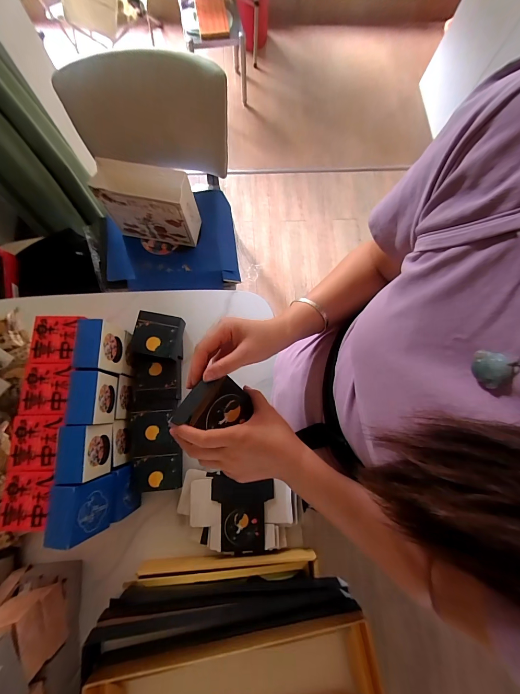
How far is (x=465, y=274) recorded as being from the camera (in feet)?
0.73

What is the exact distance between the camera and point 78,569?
1.843 ft

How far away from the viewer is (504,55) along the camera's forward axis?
126.5 cm

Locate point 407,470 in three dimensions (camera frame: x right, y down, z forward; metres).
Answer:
(0.122, 0.102, 0.247)

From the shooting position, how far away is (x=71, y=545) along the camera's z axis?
1.446 feet

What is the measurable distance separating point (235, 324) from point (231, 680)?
21.48 inches

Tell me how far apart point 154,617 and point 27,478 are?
0.29m

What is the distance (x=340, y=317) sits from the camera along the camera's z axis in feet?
1.44

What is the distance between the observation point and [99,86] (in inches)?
31.85

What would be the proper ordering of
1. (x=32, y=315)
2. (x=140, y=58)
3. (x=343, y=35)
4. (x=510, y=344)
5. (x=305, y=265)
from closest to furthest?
(x=510, y=344), (x=32, y=315), (x=140, y=58), (x=305, y=265), (x=343, y=35)

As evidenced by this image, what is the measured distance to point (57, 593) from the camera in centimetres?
50.2

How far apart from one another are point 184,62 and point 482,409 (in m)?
1.01

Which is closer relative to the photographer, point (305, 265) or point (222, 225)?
point (222, 225)

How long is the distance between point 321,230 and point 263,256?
340 millimetres

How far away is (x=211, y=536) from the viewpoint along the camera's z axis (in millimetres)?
571

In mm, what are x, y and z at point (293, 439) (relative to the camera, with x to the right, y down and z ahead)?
(40, 112, 364)

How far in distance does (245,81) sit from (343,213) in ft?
3.04

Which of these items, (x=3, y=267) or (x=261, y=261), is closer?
(x=3, y=267)

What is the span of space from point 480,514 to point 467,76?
1.89m

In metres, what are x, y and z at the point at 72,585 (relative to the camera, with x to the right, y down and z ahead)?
(-0.341, 0.434, 0.544)

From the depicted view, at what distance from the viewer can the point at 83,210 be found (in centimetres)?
131.2

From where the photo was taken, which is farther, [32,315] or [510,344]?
[32,315]

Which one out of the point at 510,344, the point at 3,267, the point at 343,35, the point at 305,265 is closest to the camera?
the point at 510,344
